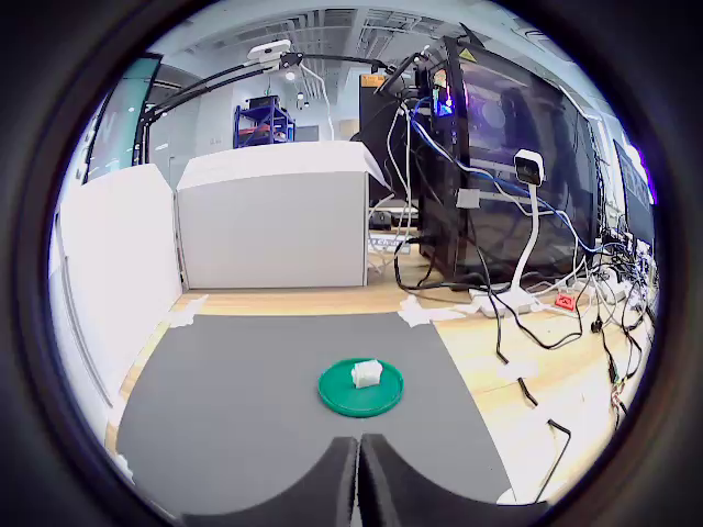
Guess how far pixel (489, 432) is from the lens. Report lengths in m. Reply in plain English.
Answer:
From the lens, pixel (489, 432) is about 0.215 m away.
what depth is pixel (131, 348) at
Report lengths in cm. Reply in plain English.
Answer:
The distance between the lens and pixel (131, 348) is 28.6 cm.
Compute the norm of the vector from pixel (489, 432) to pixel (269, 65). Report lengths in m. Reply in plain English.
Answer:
The segment joining pixel (489, 432) and pixel (269, 65) has a length of 0.630 m.
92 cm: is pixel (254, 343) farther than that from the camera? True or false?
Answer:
false
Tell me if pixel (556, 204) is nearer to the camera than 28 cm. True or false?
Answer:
false
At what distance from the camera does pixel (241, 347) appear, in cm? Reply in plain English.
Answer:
Pixel (241, 347) sits 35.7 cm from the camera.
